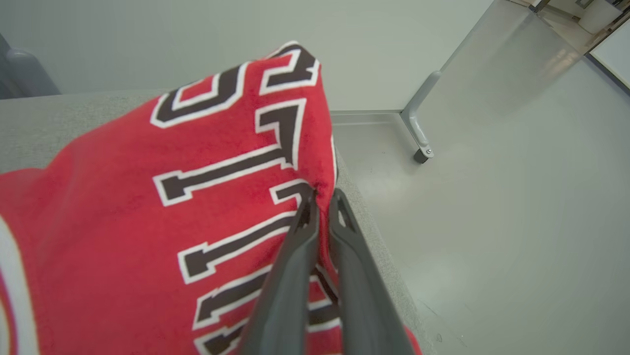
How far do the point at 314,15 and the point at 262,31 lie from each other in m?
0.115

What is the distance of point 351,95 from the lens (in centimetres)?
75.6

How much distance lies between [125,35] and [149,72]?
0.079 metres

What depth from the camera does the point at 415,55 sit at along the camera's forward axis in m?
0.701

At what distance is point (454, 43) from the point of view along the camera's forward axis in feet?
2.306

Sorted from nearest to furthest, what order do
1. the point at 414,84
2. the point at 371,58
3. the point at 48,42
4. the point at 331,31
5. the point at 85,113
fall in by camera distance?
the point at 85,113 → the point at 48,42 → the point at 331,31 → the point at 371,58 → the point at 414,84

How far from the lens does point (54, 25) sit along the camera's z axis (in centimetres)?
36.1

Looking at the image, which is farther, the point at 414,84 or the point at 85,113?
the point at 414,84

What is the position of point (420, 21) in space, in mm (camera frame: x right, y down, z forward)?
(269, -397, 603)

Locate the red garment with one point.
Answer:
(123, 207)

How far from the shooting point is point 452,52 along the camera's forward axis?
2.387 feet

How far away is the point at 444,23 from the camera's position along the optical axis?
0.632 meters

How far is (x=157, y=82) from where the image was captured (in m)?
0.506

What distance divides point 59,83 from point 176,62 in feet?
0.719

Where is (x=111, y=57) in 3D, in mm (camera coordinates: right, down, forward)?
(-379, -225, 435)

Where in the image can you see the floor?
(492, 221)

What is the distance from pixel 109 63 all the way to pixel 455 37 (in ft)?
2.815

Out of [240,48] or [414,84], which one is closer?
[240,48]

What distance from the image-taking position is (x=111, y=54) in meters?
0.431
